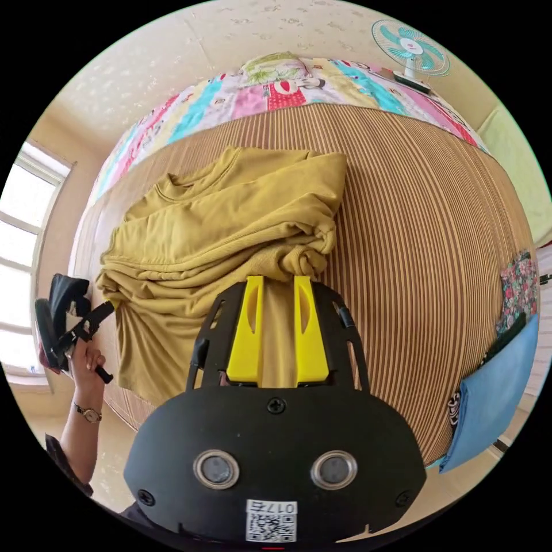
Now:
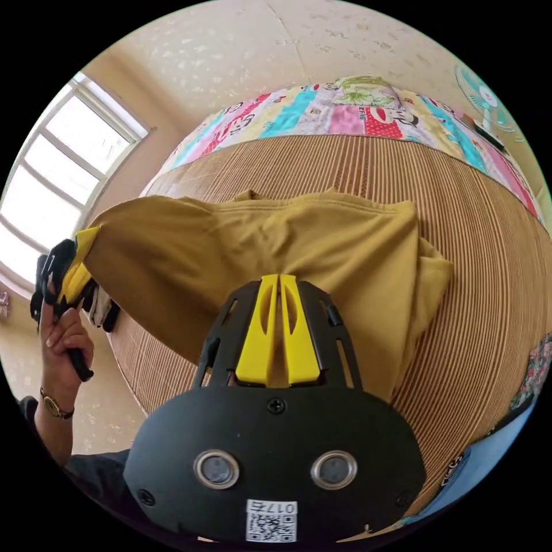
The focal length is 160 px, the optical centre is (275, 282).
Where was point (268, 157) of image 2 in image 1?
[176, 161]
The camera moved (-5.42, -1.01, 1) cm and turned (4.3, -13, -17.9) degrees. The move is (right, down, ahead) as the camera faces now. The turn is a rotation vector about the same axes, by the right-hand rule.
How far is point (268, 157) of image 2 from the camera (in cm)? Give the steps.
In image 1: (176, 161)
Lens distortion: too large to triangulate
Depth by eye ≈ 32.1 cm
